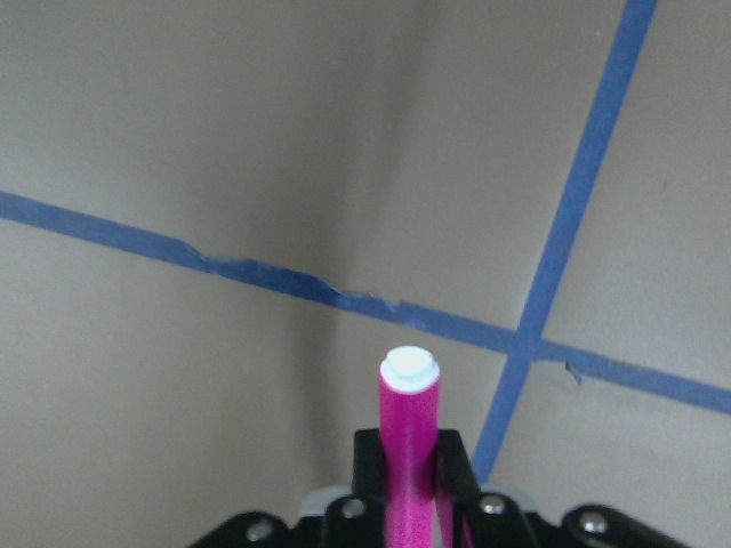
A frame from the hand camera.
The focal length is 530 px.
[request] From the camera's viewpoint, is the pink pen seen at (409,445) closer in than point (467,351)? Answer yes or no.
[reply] yes
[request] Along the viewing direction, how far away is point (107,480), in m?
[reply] The camera is 0.231 m from point (107,480).
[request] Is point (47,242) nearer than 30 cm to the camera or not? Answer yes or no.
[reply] yes
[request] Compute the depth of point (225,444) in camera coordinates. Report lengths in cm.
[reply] Looks like 22.5 cm.
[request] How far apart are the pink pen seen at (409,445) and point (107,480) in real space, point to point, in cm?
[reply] Roughly 16.0 cm in a straight line.
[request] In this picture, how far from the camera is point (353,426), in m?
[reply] Maybe 0.221 m.
